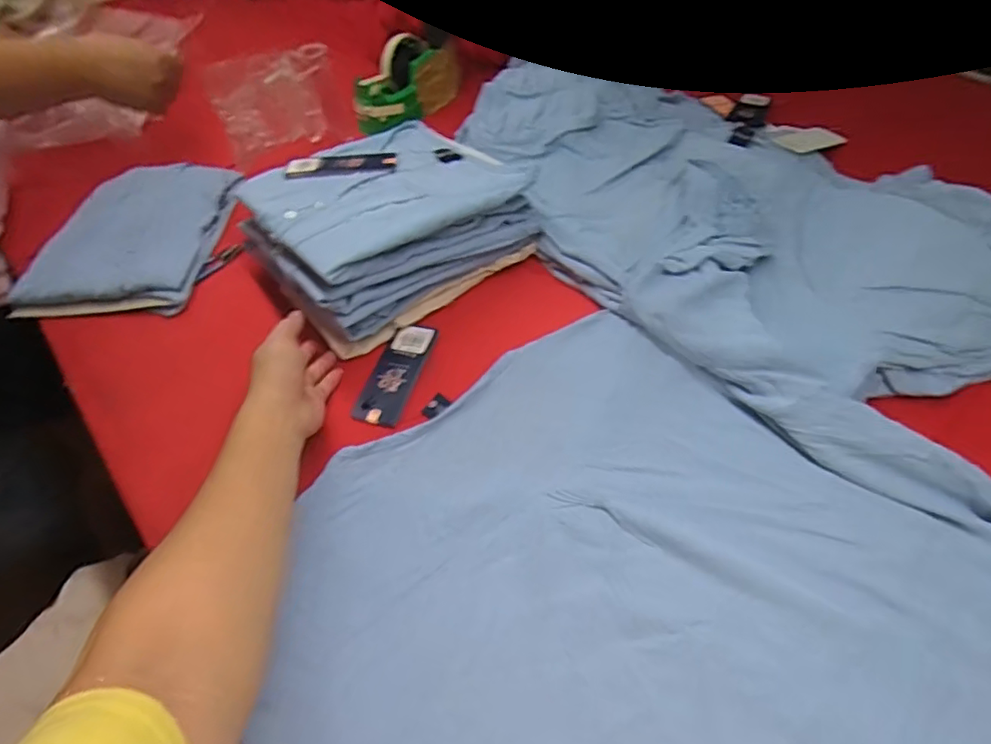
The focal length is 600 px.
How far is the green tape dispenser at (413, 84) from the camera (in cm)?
88.4
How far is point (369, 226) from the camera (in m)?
0.602
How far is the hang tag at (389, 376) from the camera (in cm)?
58.4
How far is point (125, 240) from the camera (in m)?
0.697
